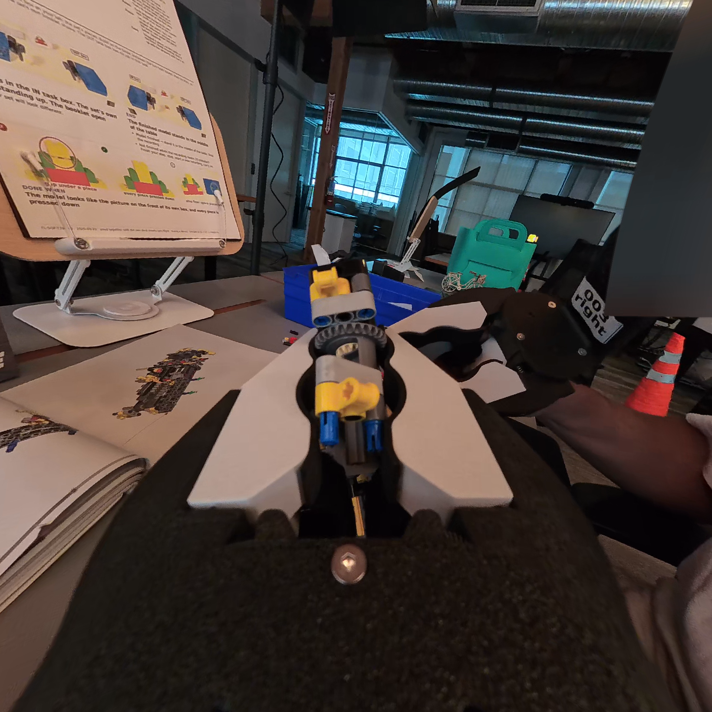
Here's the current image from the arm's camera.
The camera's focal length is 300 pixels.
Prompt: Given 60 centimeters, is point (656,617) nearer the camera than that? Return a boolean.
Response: True

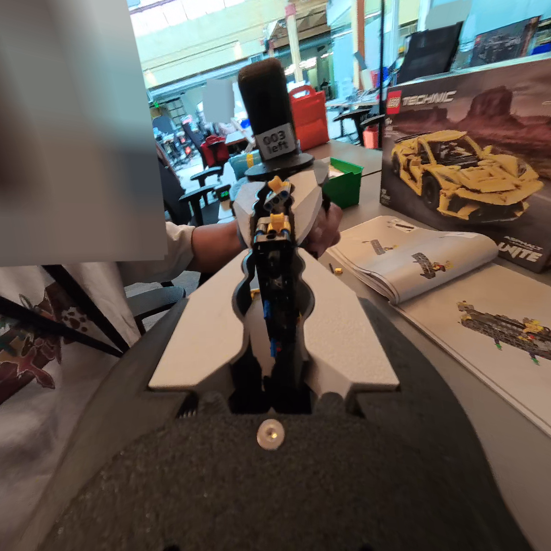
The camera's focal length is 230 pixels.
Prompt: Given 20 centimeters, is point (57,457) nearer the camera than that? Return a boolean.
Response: False

